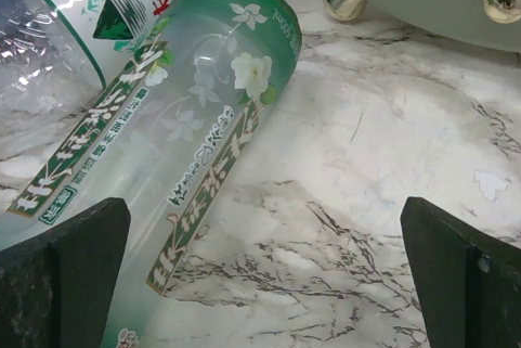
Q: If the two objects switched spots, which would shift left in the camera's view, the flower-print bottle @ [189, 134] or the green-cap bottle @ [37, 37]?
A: the flower-print bottle
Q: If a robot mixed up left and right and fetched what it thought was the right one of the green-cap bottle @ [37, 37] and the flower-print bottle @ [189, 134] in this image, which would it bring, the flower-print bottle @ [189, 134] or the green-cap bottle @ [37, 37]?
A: the green-cap bottle
